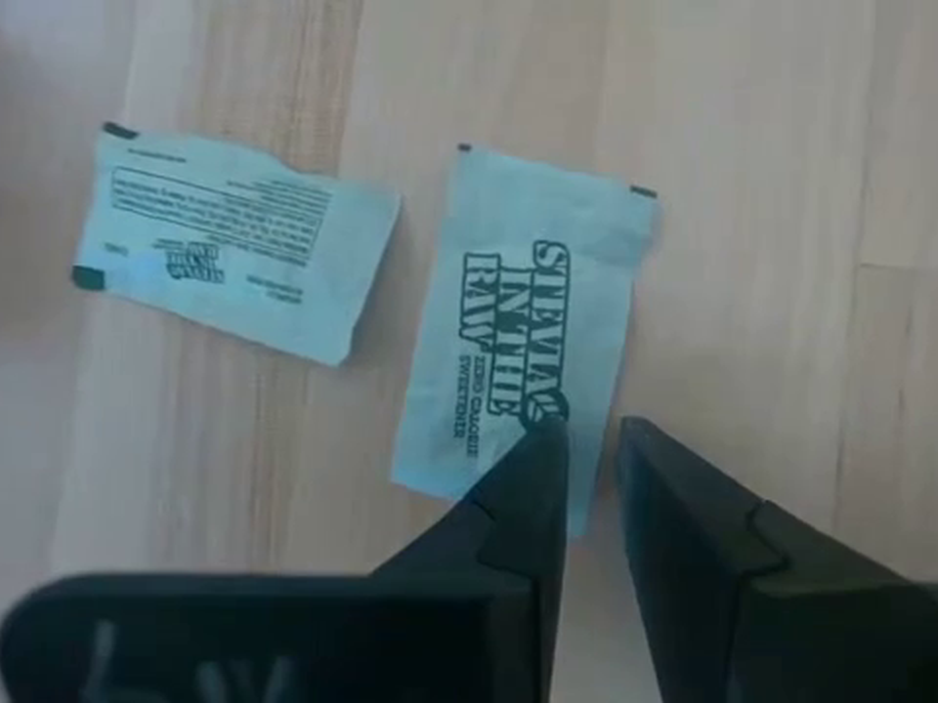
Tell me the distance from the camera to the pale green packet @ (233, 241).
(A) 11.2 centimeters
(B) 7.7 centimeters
(A) 11.2 centimeters

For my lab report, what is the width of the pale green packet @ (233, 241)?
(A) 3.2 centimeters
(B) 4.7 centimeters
(A) 3.2 centimeters

